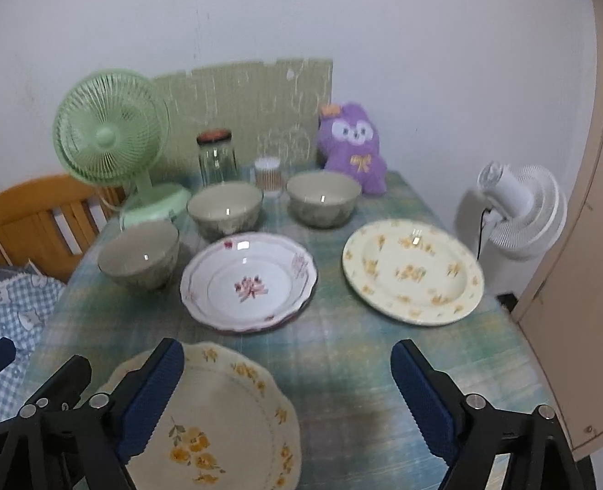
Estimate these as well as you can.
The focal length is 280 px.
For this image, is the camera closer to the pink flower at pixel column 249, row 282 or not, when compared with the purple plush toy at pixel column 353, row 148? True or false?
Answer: true
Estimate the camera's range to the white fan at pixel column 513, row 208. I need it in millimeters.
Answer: 576
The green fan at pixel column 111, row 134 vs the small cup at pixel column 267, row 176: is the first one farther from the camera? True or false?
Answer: false
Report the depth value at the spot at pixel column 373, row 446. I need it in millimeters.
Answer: 207
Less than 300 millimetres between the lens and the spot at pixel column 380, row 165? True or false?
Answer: false
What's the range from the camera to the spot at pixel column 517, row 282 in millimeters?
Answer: 1097
